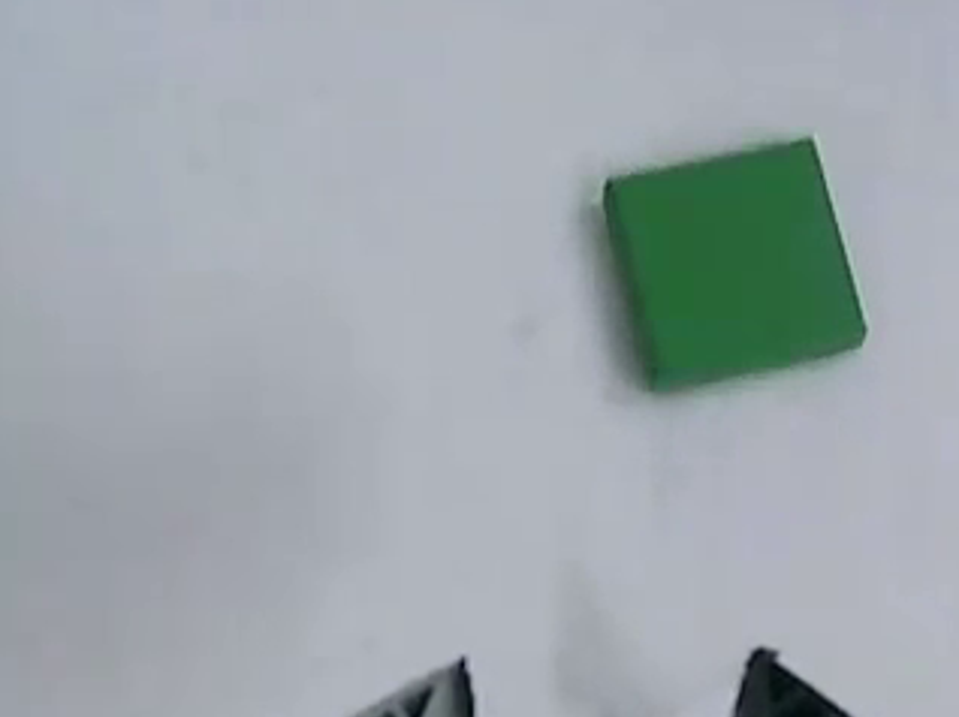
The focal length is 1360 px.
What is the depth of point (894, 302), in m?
0.222
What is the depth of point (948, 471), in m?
0.216
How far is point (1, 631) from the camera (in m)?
0.208
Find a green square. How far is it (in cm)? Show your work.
Position in the image: (734, 260)
Endpoints: (617, 292), (843, 237)
Span in pixels = √((843 - 617)² + (292 - 237)²) = 233 px
Real span ≈ 3.7 cm
Depth = focal length × real span / span in pixels = 1360 × 3.7 / 233 = 21.6 cm
